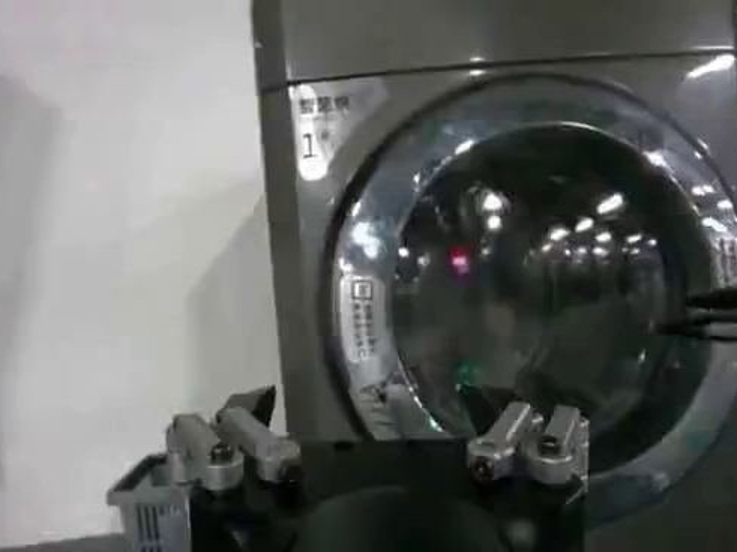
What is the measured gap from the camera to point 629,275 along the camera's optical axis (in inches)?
27.05

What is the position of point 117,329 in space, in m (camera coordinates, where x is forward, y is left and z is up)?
(1.326, 0.687, -0.146)

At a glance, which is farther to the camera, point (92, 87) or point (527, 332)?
point (92, 87)

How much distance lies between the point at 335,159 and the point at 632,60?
0.435 metres

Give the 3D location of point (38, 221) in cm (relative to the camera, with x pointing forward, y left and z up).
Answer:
(134.8, 92.5, 15.3)

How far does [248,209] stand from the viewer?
1403 millimetres

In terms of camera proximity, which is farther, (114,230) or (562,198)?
(114,230)

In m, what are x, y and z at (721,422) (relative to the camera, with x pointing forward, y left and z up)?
(0.636, -0.446, -0.186)

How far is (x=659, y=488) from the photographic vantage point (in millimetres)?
621

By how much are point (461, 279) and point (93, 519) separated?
3.975ft

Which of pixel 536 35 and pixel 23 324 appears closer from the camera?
pixel 536 35

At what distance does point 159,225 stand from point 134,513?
2.479 ft

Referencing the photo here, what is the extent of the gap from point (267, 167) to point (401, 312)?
0.259 metres

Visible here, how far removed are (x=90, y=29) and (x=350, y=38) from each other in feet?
3.922

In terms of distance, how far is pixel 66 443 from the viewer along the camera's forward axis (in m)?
1.275

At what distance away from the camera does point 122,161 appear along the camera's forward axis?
54.77 inches

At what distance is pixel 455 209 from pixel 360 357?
22.8 centimetres

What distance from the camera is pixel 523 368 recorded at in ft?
2.208

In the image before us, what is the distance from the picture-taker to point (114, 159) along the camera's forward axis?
1.390 m

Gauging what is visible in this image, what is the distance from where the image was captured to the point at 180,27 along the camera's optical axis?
4.790ft

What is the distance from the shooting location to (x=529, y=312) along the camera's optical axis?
67.6 cm
